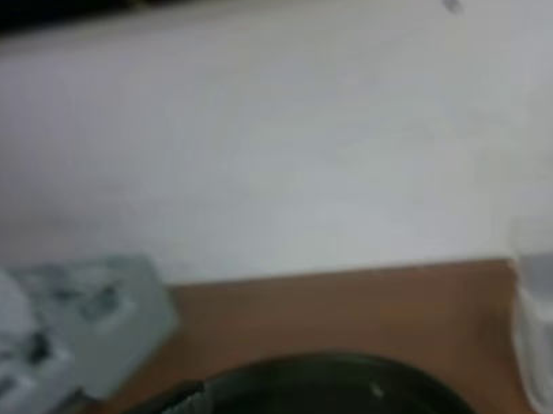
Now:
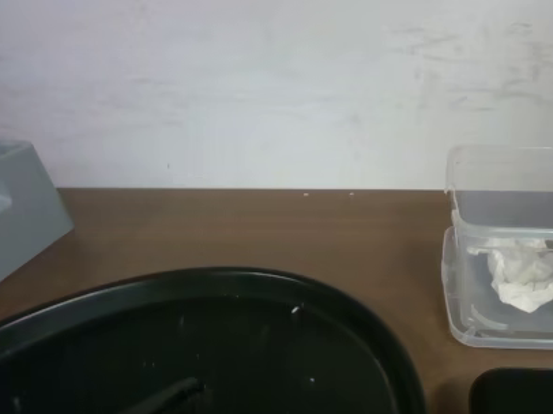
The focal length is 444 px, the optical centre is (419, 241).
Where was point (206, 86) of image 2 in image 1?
[283, 185]
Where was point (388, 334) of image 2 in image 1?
[469, 411]
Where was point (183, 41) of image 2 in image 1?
[263, 150]
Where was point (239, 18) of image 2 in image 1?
[308, 125]
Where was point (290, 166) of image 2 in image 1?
[361, 248]
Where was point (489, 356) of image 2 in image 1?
out of view
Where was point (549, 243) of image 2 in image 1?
out of view
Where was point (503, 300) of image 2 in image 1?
out of view
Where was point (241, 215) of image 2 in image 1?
[320, 299]
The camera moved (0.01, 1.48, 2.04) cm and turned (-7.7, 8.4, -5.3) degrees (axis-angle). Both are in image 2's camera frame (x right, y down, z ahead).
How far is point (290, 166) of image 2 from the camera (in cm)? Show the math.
Match in image 1: (361, 248)
Lens distortion: small
Without the rotation = (361, 248) rotated by (7.7, -8.4, 5.3) degrees = (295, 179)
Disparity in y = 179 - 166 = 13 px
Pixels from centre = 179 - 241 = -62 px
Depth = (focal length · move down - pixels from centre · move ahead) / disparity = (444 · 1.48 - (-62) · 2.04) / 13 = (657.12 - (-126.48)) / 13 = 783.6 / 13 = 60.3 cm
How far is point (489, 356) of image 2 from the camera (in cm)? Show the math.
Match in image 1: out of view, so can't triangulate
Depth ≈ 34.2 cm
